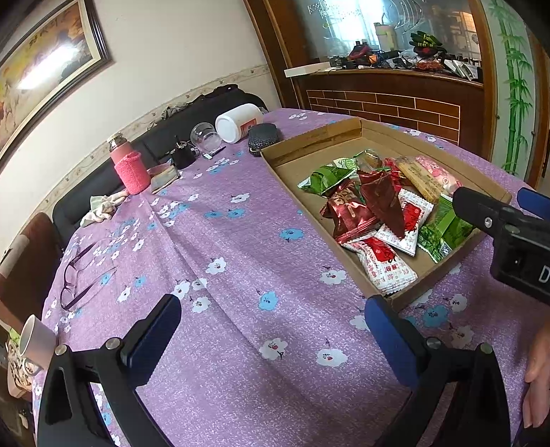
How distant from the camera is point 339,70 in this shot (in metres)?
0.889

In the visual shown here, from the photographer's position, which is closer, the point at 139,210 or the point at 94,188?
the point at 139,210

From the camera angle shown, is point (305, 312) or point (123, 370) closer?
point (123, 370)

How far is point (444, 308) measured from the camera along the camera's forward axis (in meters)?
0.121

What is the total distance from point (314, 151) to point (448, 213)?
0.263 meters

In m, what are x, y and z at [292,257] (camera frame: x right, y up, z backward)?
(0.017, -0.033, -0.208)

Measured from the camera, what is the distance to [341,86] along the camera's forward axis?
95.3 centimetres

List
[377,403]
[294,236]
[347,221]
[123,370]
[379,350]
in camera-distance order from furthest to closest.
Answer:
[294,236]
[347,221]
[379,350]
[377,403]
[123,370]

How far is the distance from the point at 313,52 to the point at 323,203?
1519mm

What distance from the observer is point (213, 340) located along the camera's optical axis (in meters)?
0.162

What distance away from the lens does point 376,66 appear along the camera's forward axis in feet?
2.453

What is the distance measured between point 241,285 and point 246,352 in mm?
68

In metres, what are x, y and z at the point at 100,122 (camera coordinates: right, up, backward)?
(-1.298, 0.776, -1.110)

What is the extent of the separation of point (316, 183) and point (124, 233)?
14.97 inches

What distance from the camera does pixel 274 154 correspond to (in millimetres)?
350

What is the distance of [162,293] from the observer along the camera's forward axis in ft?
0.718

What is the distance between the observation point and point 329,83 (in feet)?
3.314

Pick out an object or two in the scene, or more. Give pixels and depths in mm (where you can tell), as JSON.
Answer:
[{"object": "tray", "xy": [310, 142], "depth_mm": 357}, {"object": "glasses", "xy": [68, 284]}]
